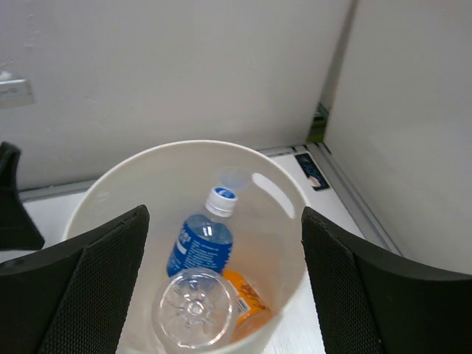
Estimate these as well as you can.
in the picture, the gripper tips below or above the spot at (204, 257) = above
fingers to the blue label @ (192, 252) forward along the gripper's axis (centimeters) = 5.3
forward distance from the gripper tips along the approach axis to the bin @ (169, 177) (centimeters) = 11.2
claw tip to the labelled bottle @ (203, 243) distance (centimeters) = 16.5
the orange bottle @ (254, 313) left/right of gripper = right
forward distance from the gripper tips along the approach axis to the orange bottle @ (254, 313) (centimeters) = 1.0
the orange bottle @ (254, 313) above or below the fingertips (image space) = below
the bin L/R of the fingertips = left
